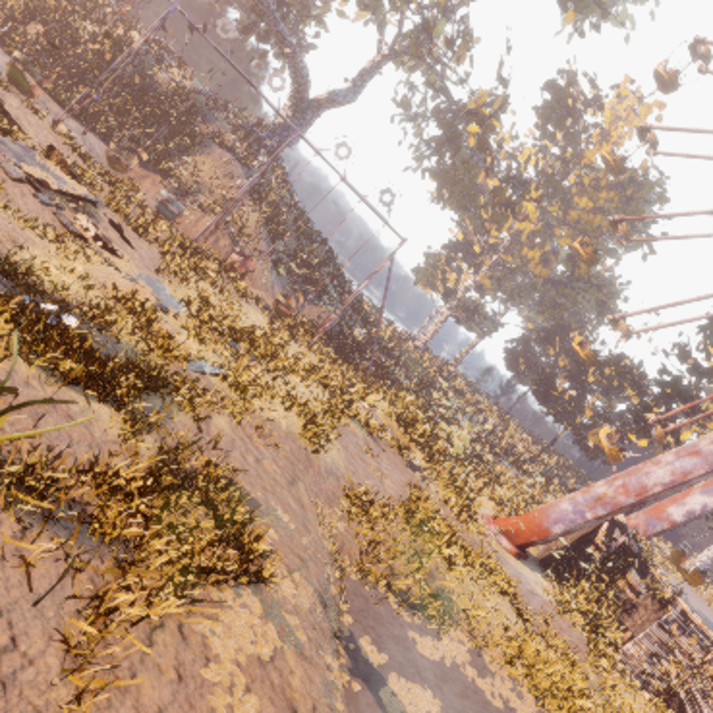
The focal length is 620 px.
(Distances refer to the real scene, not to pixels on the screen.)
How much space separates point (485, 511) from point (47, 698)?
23.2 meters

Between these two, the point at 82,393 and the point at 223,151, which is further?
the point at 223,151

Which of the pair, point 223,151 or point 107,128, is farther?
point 223,151

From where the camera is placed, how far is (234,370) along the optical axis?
14.9 m

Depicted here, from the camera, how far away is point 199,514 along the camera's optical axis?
27.7 ft

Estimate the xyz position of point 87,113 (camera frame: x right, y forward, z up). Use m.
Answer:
(-11.48, 29.16, 10.39)

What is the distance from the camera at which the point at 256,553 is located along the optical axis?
26.7ft

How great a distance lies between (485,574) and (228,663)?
11673 millimetres

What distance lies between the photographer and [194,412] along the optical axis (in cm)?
1083

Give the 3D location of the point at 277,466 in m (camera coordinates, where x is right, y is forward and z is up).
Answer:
(-1.49, 12.04, -2.18)

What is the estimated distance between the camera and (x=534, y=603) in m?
19.5

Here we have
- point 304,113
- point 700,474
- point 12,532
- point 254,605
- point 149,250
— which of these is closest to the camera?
point 12,532

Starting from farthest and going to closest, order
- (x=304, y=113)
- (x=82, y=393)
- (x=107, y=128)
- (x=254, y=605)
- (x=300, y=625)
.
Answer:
(x=304, y=113) > (x=107, y=128) > (x=82, y=393) > (x=300, y=625) > (x=254, y=605)

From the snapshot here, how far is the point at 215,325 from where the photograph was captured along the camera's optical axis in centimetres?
1733

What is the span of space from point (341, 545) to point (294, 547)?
2.88 meters

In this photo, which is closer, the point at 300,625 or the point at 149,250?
the point at 300,625

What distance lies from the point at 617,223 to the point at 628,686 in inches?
860

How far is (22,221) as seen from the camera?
13396 mm

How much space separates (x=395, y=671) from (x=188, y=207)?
23396 mm

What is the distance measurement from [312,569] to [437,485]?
1258 cm

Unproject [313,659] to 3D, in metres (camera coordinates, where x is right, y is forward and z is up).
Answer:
(-0.52, 7.61, -3.86)

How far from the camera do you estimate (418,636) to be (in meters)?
11.6

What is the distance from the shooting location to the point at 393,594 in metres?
12.0
